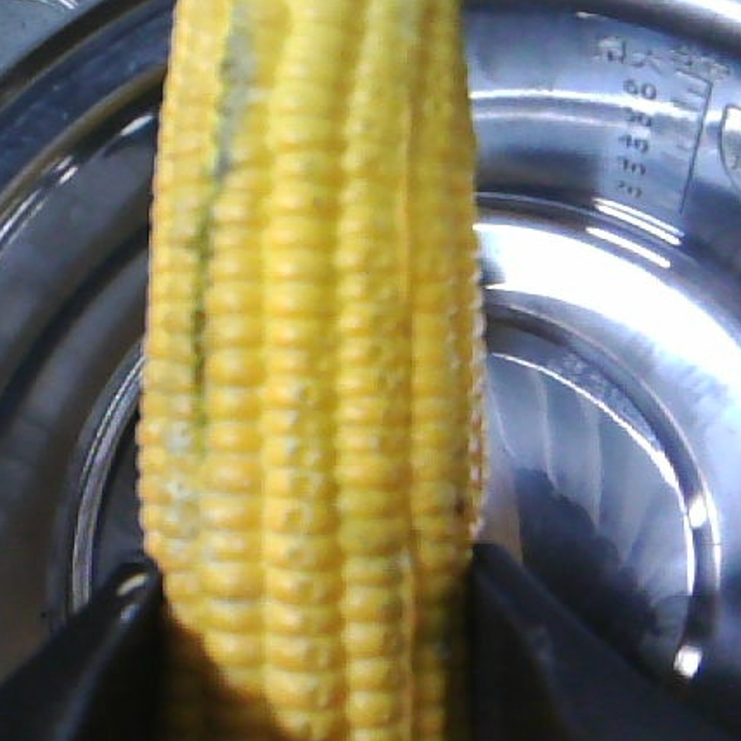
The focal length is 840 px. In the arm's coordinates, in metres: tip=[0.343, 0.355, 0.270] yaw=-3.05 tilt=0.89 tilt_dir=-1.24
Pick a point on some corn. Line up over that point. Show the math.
Corn: at (312, 426)
Going straight down, the gripper lands at: (311, 608)
Offset right in the image ~ 0.012 m
Offset up in the image ~ 0.010 m
Image right, in the arm's axes = (cos(yaw), sin(yaw)) = (cos(-3.05), sin(-3.05)) = (-0.996, -0.091)
Image up, in the arm's axes = (-sin(yaw), cos(yaw)) = (0.091, -0.996)
Move = offset right * image right + offset up * image up = 0.012 * (-0.996, -0.091) + 0.010 * (0.091, -0.996) = (-0.011, -0.011) m
Goal = tip + move = (0.343, 0.355) + (-0.011, -0.011) = (0.332, 0.344) m
Distance to move = sqrt((-0.011)**2 + (-0.011)**2) = 0.016 m
Lined up before the move (within 0.02 m)? 0.016 < 0.02, so yes
